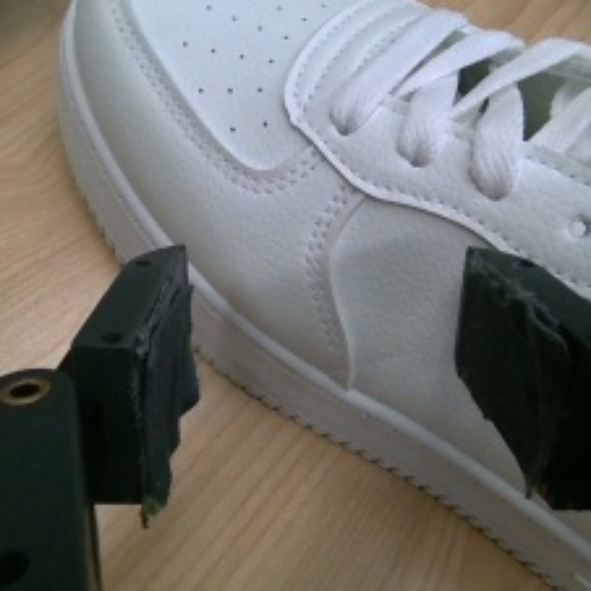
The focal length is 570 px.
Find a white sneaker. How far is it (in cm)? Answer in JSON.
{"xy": [283, 145], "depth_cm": 12.3}
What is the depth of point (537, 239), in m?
0.104
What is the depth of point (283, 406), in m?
0.153
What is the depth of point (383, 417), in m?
0.134
